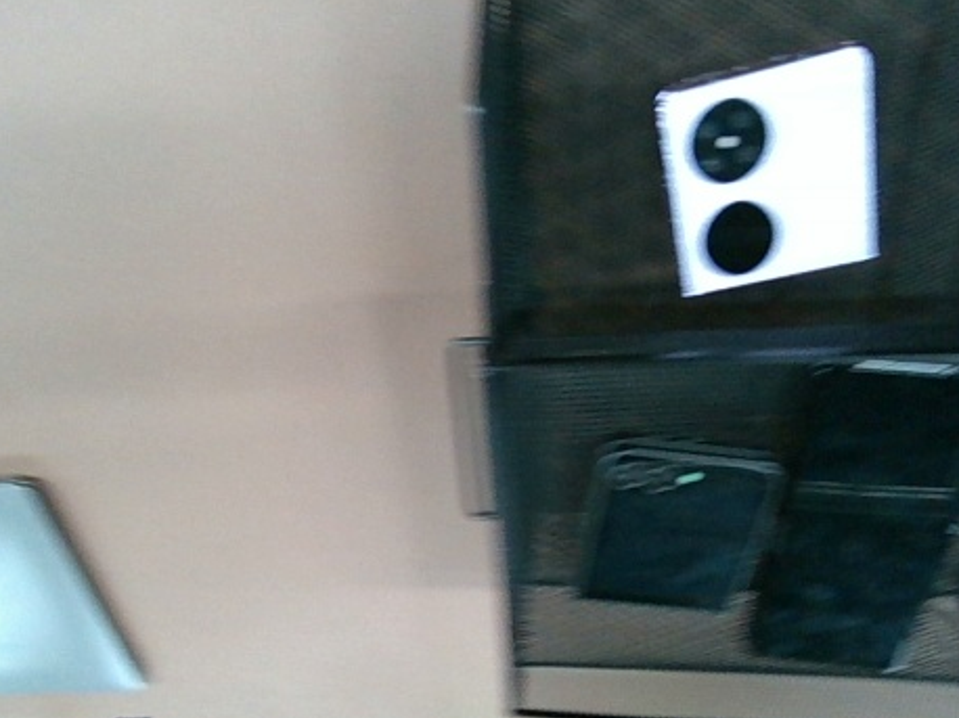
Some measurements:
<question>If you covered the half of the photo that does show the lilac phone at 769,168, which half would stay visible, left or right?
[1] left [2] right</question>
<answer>1</answer>
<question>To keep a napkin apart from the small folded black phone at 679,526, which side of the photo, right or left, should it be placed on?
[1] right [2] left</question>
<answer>2</answer>
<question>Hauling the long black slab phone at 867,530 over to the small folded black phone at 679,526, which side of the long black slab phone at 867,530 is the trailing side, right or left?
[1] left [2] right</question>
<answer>2</answer>
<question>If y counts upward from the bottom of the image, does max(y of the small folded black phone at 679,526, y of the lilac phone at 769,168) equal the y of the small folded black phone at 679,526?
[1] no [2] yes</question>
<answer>1</answer>
